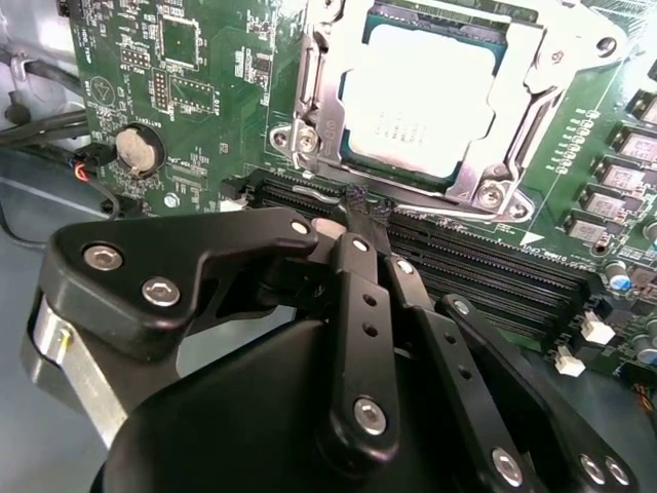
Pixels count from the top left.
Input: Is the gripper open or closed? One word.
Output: Closed
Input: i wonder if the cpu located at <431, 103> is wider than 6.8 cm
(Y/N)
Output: N
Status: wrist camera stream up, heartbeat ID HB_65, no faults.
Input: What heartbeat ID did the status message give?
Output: The heartbeat ID is HB_65.
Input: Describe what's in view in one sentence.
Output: A black multi-link gripper is reaching over a green circuit board, near a row of long black slots and a metal-framed socket with a shiny chip in it.
